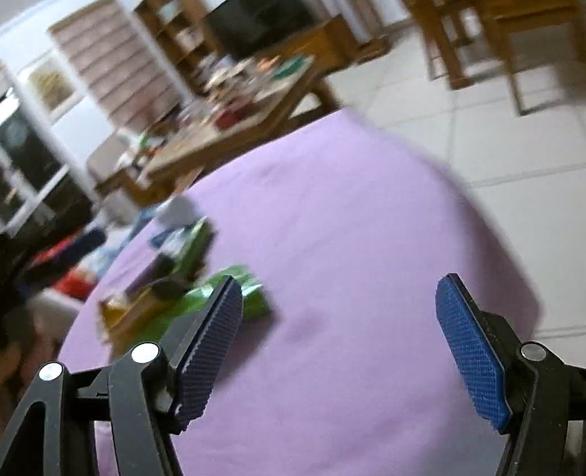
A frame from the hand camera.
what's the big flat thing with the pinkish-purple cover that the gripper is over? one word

Table

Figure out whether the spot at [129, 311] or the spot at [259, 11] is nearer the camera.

spot at [129, 311]

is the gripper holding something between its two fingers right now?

No, there's nothing gripped between the fingers.

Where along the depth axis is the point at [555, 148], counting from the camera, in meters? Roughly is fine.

1.1

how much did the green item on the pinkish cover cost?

I can't tell its price from the photo.

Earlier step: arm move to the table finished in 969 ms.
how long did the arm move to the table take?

969 ms

